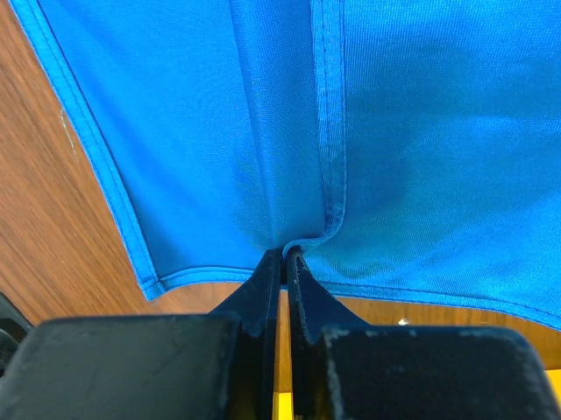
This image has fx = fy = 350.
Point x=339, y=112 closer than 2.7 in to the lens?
No
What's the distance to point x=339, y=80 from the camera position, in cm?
10.7 cm
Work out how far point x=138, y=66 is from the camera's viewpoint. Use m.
0.123 m
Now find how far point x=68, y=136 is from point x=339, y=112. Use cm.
11.9 cm
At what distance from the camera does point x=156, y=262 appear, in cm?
16.6 cm
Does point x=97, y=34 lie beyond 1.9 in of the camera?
Yes
